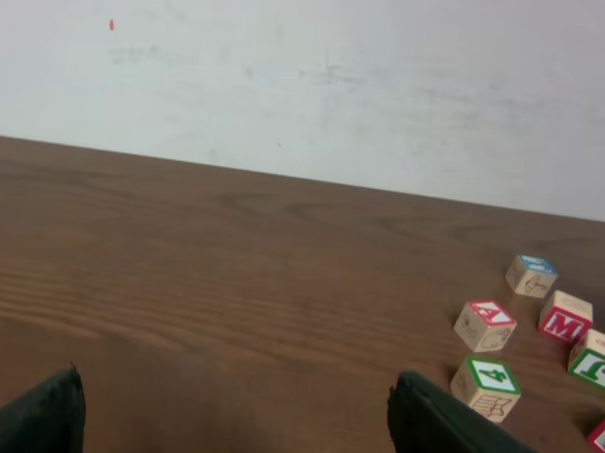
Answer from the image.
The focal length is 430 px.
If y grows downward from the top of the photo, does the green-faced cube at (600,356) have a smaller y than the blue-faced cube at (532,272)?
Answer: No.
Turning the camera which way, right or left, would fail to move the blue-faced cube at (532,272) toward the centre of the frame?
Answer: Left.
If the gripper's shell got scuffed by the green-faced cube at (600,356), which side, left or right in the camera's view, would the scuff most likely be on?
Answer: Right.
Would a small rightward shift of the gripper, as seen by the wrist camera, take it away from or toward the blue-faced cube at (532,272)?
Answer: Toward.
Would a small rightward shift of the gripper, as seen by the wrist camera, take it away from or toward the green-faced cube at (600,356)?
Answer: Toward.
